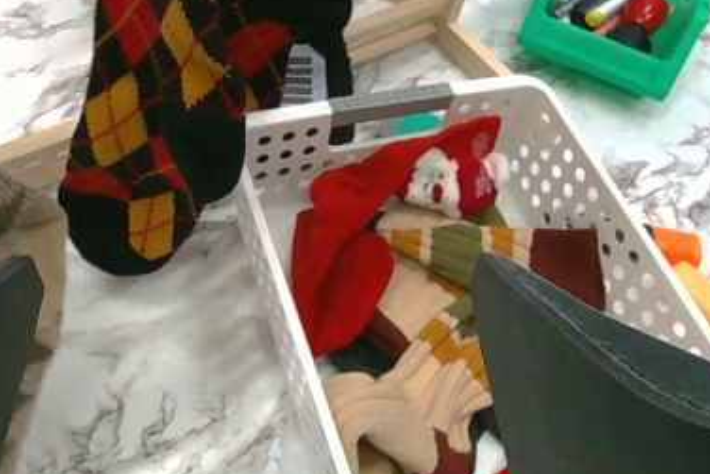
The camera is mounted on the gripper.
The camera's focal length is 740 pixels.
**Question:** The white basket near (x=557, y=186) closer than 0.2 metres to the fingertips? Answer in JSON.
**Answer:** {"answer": false}

